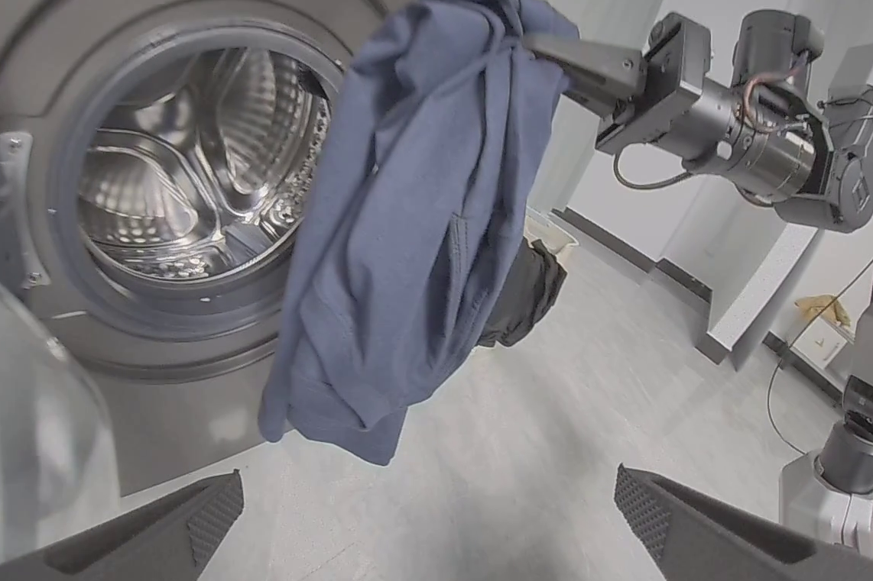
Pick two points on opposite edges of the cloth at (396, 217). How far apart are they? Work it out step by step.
True size ≈ 12.3 cm
Opposite edges: (311, 192), (516, 252)
Size in pixels = sqrt((516 - 311)^2 + (252 - 192)^2) = 214 px
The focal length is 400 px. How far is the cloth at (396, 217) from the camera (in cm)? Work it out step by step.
Distance = focal length * true size / size in pixels = 400 * 12.3 / 214 = 23.0 cm
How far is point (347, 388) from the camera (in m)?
0.246
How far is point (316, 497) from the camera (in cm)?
59.0
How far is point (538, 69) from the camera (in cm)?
19.9
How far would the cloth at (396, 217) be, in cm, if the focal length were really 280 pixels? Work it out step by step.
Distance = focal length * true size / size in pixels = 280 * 12.3 / 214 = 16.1 cm
